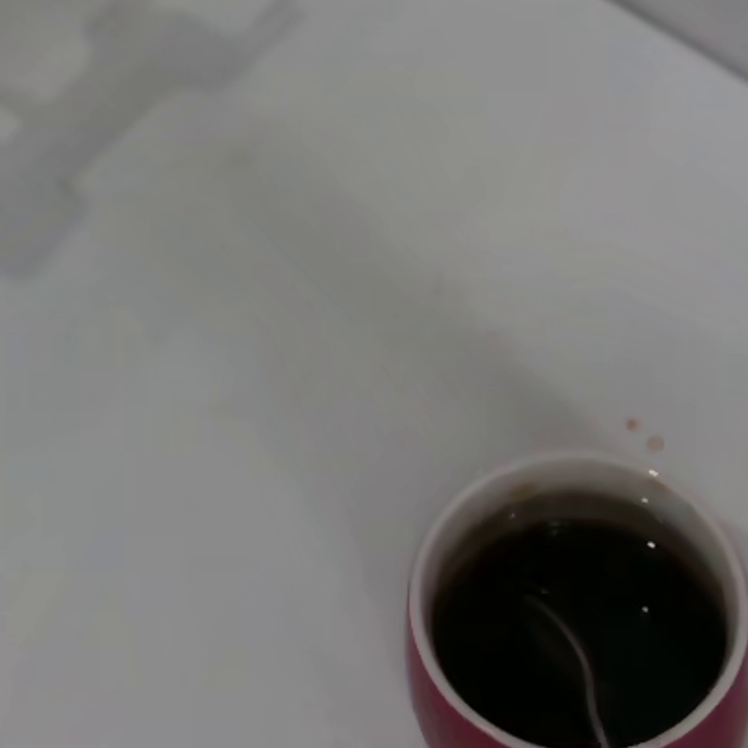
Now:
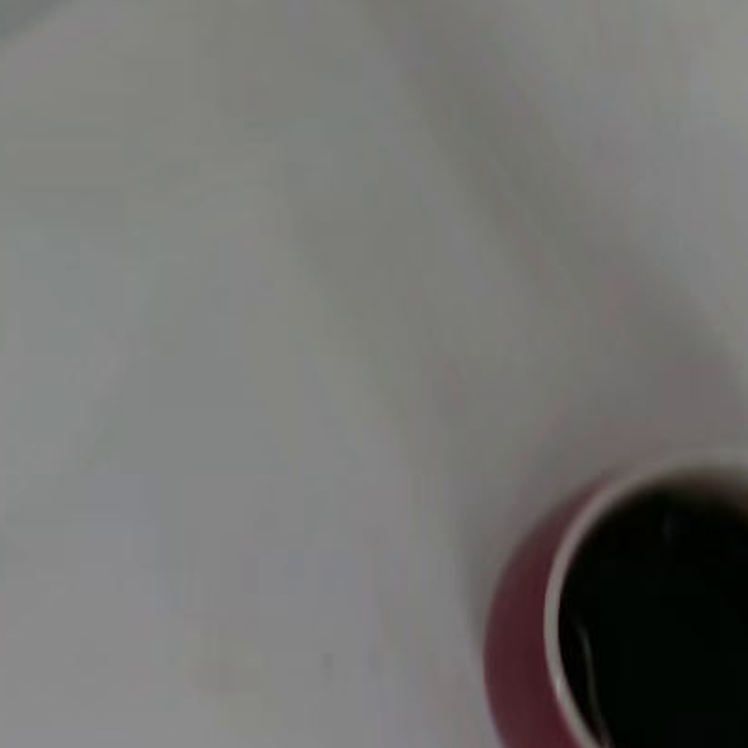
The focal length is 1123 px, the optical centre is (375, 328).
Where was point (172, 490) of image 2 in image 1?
[129, 662]
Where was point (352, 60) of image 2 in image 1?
[217, 274]
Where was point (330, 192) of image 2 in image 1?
[218, 380]
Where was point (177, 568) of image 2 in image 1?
[145, 729]
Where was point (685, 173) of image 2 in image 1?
[506, 286]
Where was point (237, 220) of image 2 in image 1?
[145, 423]
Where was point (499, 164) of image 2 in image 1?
[353, 320]
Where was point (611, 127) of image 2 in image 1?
[437, 267]
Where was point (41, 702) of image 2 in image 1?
out of view
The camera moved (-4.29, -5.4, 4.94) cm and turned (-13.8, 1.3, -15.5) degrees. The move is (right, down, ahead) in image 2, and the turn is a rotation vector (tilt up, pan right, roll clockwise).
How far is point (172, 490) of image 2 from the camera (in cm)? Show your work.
In image 1: (129, 662)
Lens distortion: small
With the camera's turn undone = (129, 662) rotated by (13.8, -1.3, 15.5) degrees = (69, 308)
Parallax in y = 308 - 490 = -182 px
Pixels from centre = 308 - 328 = -20 px
Depth = (focal length * move down - pixels from centre * move ahead) / parallax = (1123 * (-5.4) - (-20) * 4.94) / (-182) = (-6064.2 - (-98.8)) / (-182) = -5965.4 / (-182) = 32.8 cm
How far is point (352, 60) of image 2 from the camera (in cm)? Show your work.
In image 1: (217, 274)
Lens distortion: small
With the camera's turn undone = (217, 274) rotated by (13.8, -1.3, 15.5) degrees = (242, -50)
Parallax in x = 242 - 352 = -110 px
Pixels from centre = 242 - 375 = -133 px
Depth = (focal length * move right - pixels from centre * move ahead) / parallax = (1123 * (-4.29) - (-133) * 4.94) / (-110) = (-4817.67 - (-657.02)) / (-110) = -4160.65 / (-110) = 37.8 cm
